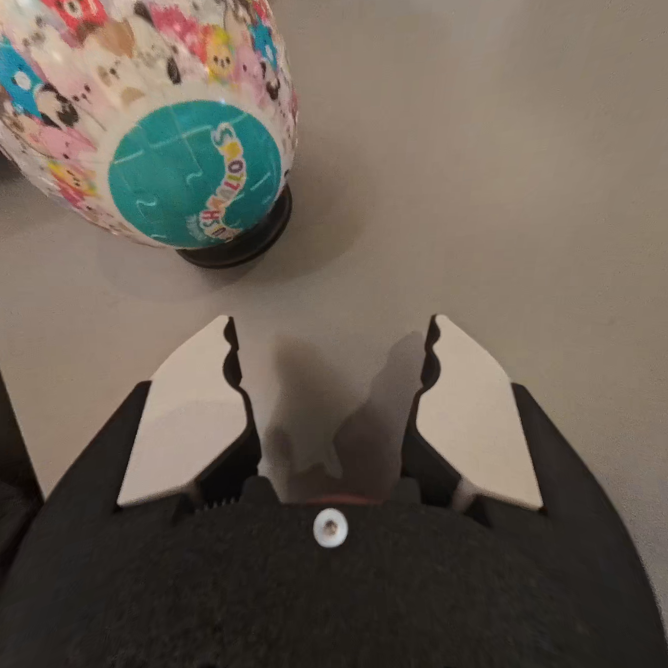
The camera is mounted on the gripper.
1. What distance separates the point at [391, 40] from the camera (cm)? Tell me briefly.
23.3 centimetres, roughly.
2. What distance separates the point at [269, 629] from the camera (cm)? Tell me briefly.
3.9 centimetres, roughly.
3. What distance separates the point at [311, 381] from the camera (cm)? Tell me briefly.
15.5 centimetres, roughly.
4. What distance separates the point at [364, 207] from the camera (cm)? Tell me briefly.
18.6 centimetres, roughly.
